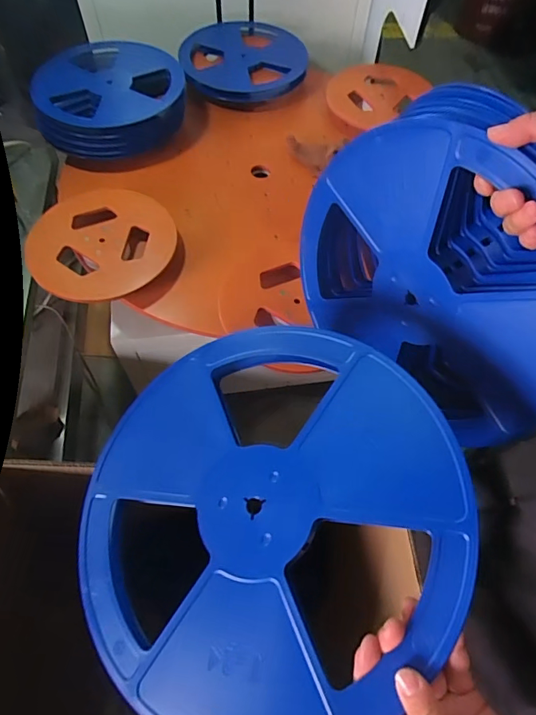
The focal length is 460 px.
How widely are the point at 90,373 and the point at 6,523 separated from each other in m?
0.553

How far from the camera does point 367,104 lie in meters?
1.044

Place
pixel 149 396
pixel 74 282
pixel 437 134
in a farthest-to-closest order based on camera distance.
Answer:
1. pixel 74 282
2. pixel 149 396
3. pixel 437 134

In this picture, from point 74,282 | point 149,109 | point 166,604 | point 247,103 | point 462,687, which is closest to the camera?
point 462,687

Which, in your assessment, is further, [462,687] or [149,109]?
[149,109]

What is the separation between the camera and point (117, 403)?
1272 millimetres

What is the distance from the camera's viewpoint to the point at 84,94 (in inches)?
36.24

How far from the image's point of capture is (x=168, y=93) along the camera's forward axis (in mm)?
961

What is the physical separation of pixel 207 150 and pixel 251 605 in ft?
3.002

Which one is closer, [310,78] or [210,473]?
[210,473]

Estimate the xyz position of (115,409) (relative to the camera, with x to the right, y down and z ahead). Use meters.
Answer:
(-0.422, 0.145, 1.265)

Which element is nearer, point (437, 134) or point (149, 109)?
point (437, 134)

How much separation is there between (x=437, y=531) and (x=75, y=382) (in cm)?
107.9

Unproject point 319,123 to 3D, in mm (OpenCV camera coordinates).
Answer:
(114, -522, 1022)

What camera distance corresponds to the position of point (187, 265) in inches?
33.14

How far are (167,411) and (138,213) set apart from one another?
1.819ft

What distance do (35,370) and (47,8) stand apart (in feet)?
3.363

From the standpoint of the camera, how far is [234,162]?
0.977 m

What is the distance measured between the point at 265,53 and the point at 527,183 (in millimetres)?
969

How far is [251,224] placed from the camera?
899mm

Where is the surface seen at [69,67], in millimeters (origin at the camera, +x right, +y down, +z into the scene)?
(-414, -605, 955)

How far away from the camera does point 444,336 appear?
446 mm

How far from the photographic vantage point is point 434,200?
1.293 ft
